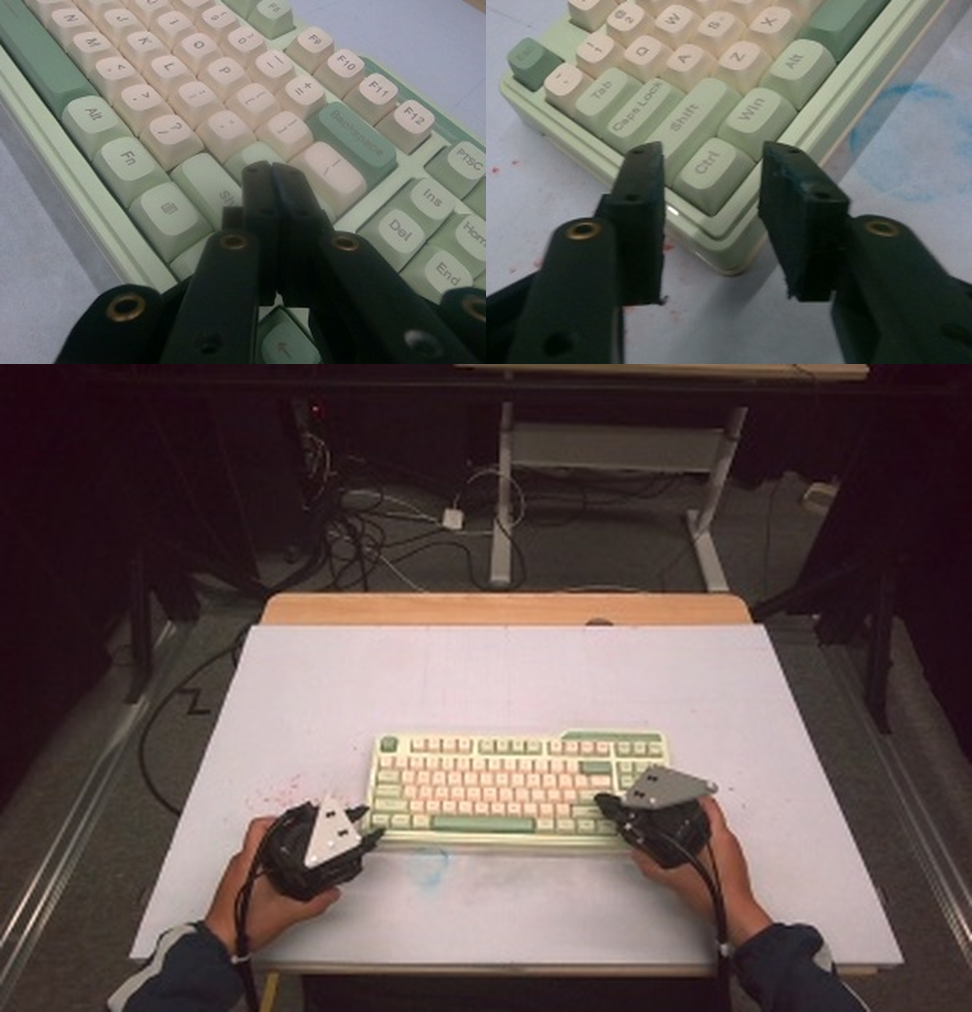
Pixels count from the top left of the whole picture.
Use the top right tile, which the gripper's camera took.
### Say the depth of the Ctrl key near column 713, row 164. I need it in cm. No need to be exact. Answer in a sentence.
From the lens, the Ctrl key near column 713, row 164 is about 12 cm away.

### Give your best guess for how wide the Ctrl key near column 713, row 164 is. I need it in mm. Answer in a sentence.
A grasp on the Ctrl key near column 713, row 164 requires a jaw opening of about 21 mm.

